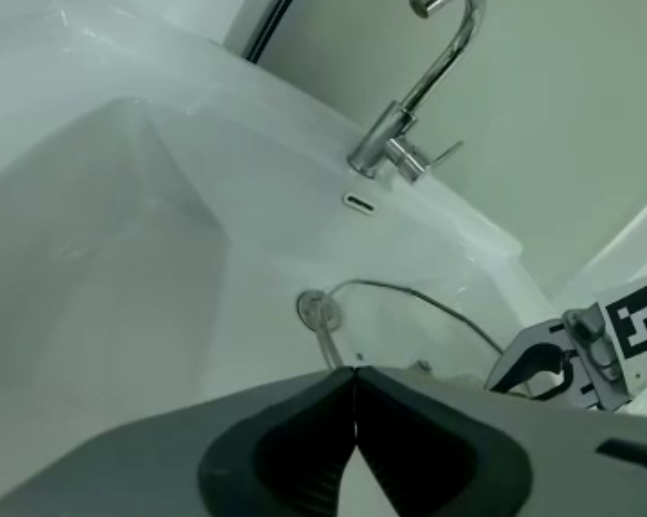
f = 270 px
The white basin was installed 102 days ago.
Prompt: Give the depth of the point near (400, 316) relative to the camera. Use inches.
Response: 16.6 in

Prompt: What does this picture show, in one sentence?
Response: A gripper's view of a white basin with a chrome tap, a drain and a thin, curved cord-like item, with a second grey gripper-like device at the right.

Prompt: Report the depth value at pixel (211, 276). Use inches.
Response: 11.7 in

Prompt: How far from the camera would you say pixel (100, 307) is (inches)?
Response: 7.8 in

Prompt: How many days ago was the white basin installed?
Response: 102 days ago

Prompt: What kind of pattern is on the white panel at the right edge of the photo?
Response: Black and white blocky squares

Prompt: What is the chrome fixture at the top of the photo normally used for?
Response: It is used to turn a flow of water on and off.

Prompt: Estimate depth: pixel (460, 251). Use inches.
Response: 17.6 in

